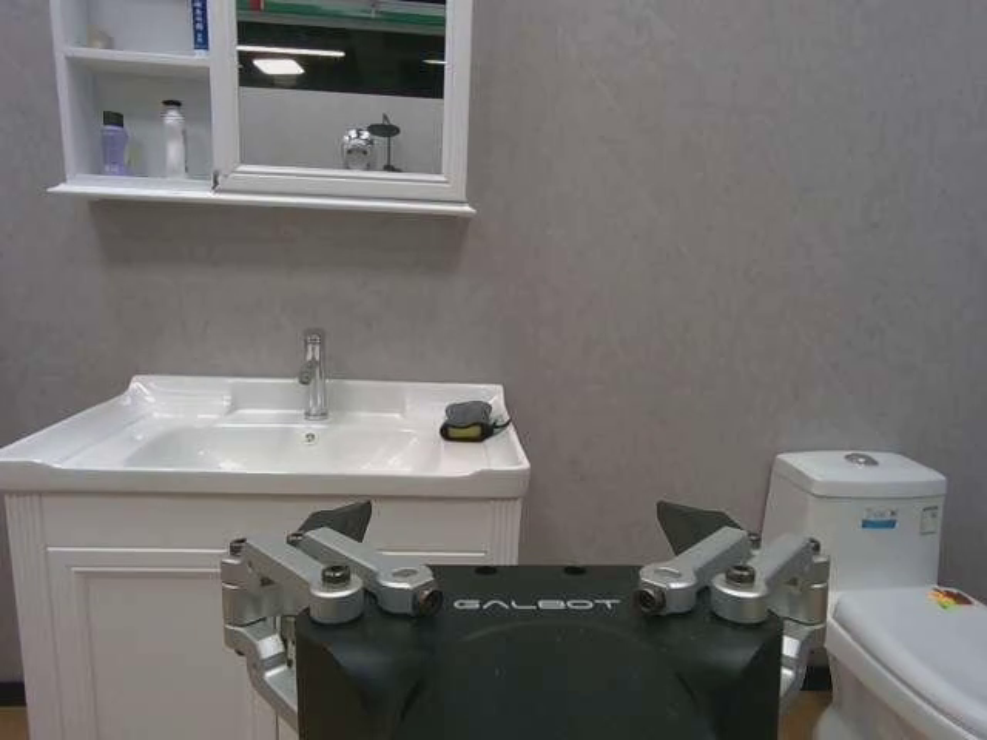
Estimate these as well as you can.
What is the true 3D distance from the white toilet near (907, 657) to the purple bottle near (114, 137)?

Somewhere around 1772 millimetres.

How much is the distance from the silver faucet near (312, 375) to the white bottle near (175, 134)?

Somewhere around 533 millimetres.

